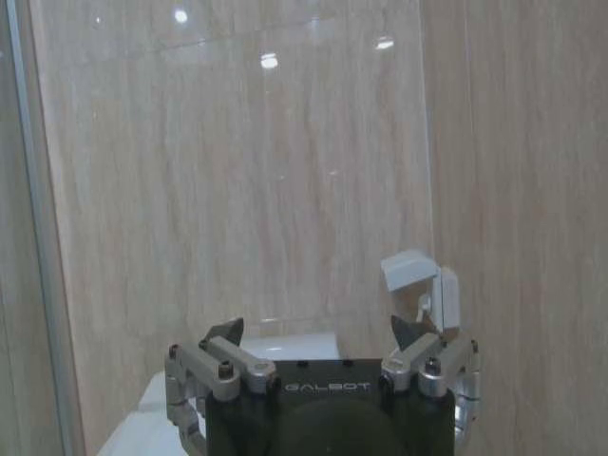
What is the distance between the camera and point 567,291? Report lengths in cm. Format: JSON -> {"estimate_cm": 36.0}
Depth check: which is nearer the camera, point 505,218 or point 151,310? Format: JSON -> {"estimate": "point 505,218"}
What's the camera depth reading for point 392,92? Report lengths in cm. Format: JSON -> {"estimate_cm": 78.5}
What depth would a depth sensor at the camera report for point 258,332? Report lengths in cm. Format: JSON -> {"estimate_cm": 85.1}
How far is point 526,277 from me, looking through this camera? Report lengths in cm. Format: JSON -> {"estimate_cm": 43.2}
What is the distance between the camera and point 508,156? Report lengths in cm. Format: JSON -> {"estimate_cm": 45.4}
Judging from the image, how far is point 505,218 from point 258,332? Report lengths in cm. Format: JSON -> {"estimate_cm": 61.9}
